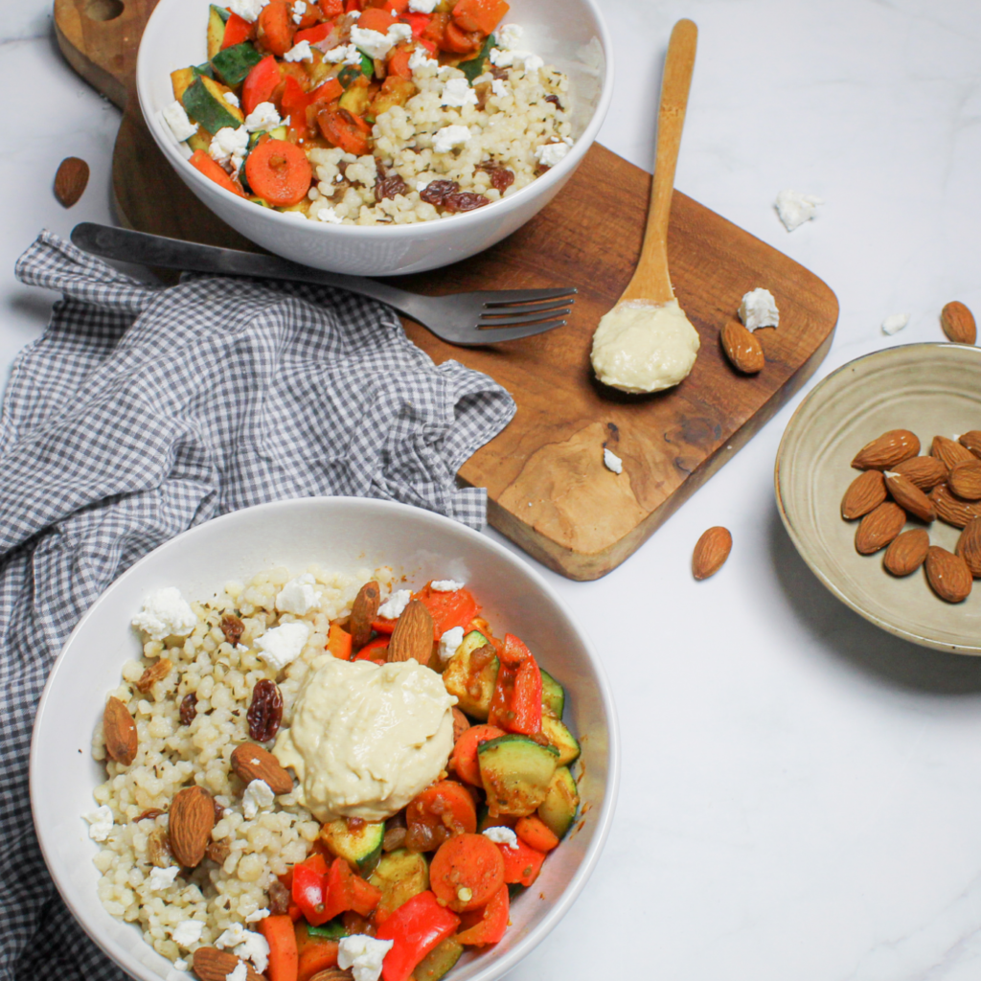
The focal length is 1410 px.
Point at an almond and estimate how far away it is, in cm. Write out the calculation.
Pixel: (191, 824)
Opposite edges: (187, 866), (195, 787)
Size in pixels = √((195 - 187)² + (866 - 787)²) = 79 px
Physical size ≈ 2.4 cm
Depth = focal length × physical size / size in pixels = 1410 × 2.4 / 79 = 42.8 cm
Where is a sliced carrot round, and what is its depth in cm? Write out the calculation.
Pixel: (279, 171)
Opposite edges: (255, 148), (303, 196)
Size in pixels = √((303 - 255)² + (196 - 148)²) = 68 px
Physical size ≈ 2.4 cm
Depth = focal length × physical size / size in pixels = 1410 × 2.4 / 68 = 49.8 cm
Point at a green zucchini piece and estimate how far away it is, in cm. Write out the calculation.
Pixel: (516, 773)
Opposite edges: (513, 814), (518, 735)
Size in pixels = √((518 - 513)² + (814 - 735)²) = 79 px
Physical size ≈ 2.4 cm
Depth = focal length × physical size / size in pixels = 1410 × 2.4 / 79 = 42.8 cm
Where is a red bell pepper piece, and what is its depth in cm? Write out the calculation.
Pixel: (517, 690)
Opposite edges: (513, 634), (517, 732)
Size in pixels = √((517 - 513)² + (732 - 634)²) = 98 px
Physical size ≈ 3.1 cm
Depth = focal length × physical size / size in pixels = 1410 × 3.1 / 98 = 44.6 cm
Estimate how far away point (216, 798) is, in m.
0.435
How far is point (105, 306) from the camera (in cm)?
53.1
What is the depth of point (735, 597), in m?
0.533
